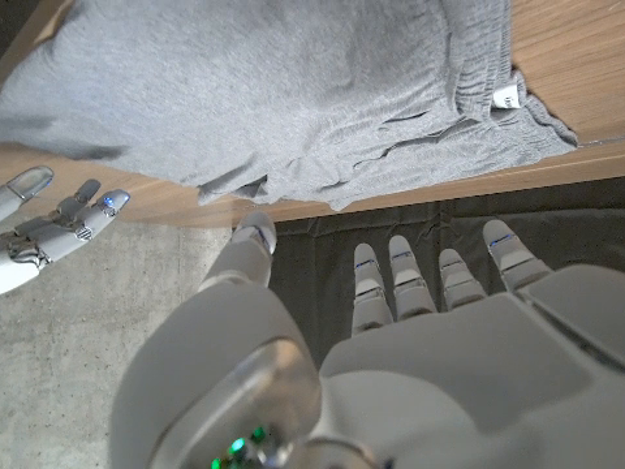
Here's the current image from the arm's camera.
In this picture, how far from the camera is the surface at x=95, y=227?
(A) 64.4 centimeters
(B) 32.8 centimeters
(B)
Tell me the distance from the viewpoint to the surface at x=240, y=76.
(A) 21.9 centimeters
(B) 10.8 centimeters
(A)
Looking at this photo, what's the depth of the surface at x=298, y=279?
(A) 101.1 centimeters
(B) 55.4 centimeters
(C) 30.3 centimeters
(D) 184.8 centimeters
(A)
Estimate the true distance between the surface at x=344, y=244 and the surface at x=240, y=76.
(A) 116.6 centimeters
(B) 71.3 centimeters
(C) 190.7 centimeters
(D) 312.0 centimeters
(B)
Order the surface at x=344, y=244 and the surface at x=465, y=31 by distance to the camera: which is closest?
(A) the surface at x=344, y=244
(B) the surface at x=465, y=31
(B)
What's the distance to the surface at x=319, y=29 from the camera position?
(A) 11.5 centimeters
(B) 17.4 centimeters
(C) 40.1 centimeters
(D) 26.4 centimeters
(B)
